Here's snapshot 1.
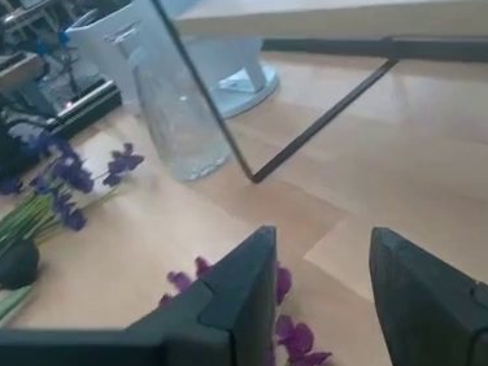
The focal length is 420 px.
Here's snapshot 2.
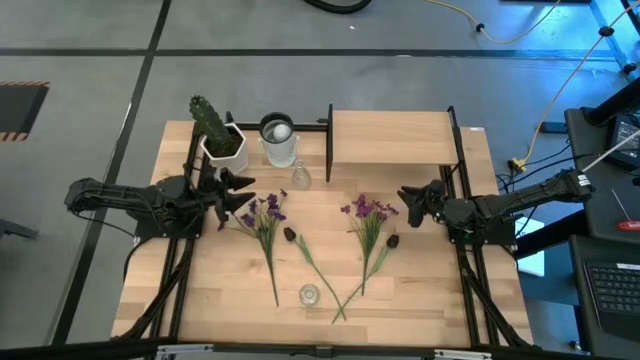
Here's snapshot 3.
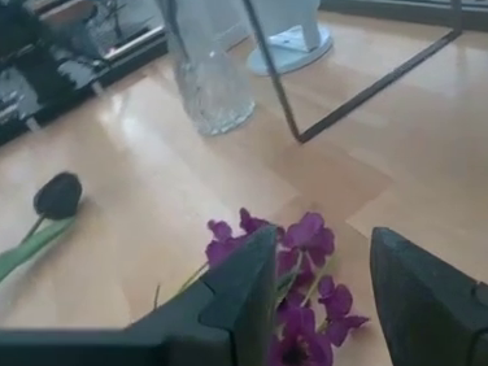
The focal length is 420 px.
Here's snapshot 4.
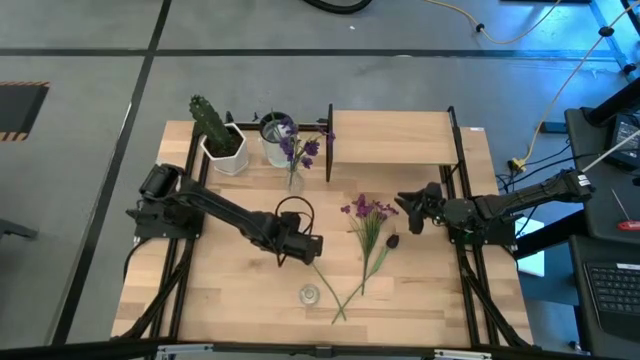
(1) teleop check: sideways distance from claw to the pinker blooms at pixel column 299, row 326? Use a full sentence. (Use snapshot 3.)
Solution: Taken left-right from the claw, the pinker blooms at pixel column 299, row 326 is located 0.005 meters to the left.
